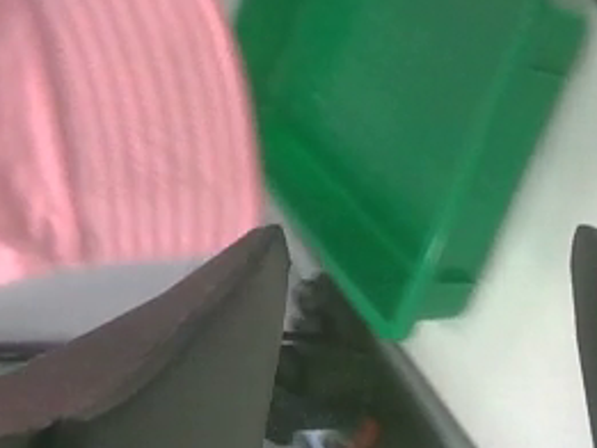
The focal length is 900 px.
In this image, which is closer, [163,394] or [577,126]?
[163,394]

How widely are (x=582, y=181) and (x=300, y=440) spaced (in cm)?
28.9

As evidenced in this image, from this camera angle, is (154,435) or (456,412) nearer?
(154,435)

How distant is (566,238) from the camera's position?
1.725 feet

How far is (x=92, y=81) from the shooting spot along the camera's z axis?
23.7cm

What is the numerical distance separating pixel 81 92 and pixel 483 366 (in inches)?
16.01

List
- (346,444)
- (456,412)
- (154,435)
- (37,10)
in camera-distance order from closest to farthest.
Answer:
(154,435) → (37,10) → (456,412) → (346,444)

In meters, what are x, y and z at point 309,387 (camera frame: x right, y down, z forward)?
(0.010, 0.113, 0.645)

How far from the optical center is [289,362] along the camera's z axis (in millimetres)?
641

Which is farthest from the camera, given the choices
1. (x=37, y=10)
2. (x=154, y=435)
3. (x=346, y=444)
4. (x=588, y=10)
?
(x=346, y=444)

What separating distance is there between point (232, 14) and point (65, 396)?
78.3 centimetres

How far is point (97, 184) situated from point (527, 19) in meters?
0.316

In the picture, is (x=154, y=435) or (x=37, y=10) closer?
(x=154, y=435)

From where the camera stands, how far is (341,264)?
63.9 cm

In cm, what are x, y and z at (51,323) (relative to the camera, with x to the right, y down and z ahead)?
(-24.5, 9.7, 95.9)

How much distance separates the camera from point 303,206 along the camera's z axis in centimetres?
69.8

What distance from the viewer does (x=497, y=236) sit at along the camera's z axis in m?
0.570

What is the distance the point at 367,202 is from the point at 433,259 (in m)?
0.170

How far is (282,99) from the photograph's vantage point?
2.725ft

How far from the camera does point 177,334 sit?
9.9 cm

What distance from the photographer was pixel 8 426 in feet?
0.234

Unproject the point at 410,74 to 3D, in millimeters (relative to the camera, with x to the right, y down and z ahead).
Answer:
(85, -114, 669)

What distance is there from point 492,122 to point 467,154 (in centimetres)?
2.5
